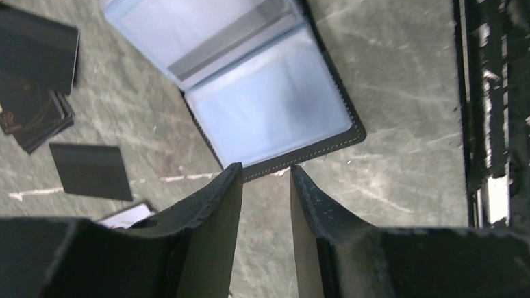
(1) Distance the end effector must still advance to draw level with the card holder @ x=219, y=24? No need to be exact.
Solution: roughly 0.07 meters
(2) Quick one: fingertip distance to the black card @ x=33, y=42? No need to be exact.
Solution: roughly 0.22 meters
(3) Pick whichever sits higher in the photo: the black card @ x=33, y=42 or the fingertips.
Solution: the black card @ x=33, y=42
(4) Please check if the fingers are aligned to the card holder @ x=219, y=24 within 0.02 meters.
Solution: nope
